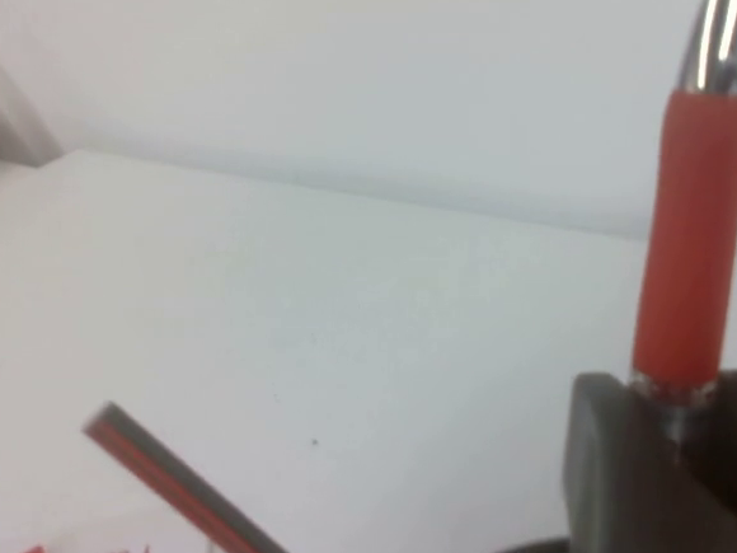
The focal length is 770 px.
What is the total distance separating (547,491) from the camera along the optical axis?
12.97 inches

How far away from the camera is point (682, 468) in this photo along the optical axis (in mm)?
85

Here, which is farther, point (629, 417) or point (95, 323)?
point (95, 323)

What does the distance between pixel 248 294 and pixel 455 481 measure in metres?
0.245

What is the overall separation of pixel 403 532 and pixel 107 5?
0.543 m

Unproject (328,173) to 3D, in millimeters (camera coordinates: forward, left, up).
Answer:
(640, 33, 86)

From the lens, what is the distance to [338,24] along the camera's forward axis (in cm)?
53.5

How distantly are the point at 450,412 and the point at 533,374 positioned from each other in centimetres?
4.9

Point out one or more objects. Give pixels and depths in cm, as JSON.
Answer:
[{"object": "red barrel", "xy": [694, 239], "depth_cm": 10.1}]

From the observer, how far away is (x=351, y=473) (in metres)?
0.362

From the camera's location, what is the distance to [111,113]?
0.782 meters

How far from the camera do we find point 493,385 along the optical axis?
0.397 meters

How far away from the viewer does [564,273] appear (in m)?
0.476

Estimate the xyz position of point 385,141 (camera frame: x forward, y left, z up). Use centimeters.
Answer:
(57.9, -1.3, 10.2)

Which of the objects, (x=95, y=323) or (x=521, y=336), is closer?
(x=521, y=336)

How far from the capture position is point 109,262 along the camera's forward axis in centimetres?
64.3

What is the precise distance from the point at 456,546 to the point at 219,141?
486 millimetres

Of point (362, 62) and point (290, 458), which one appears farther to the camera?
point (362, 62)
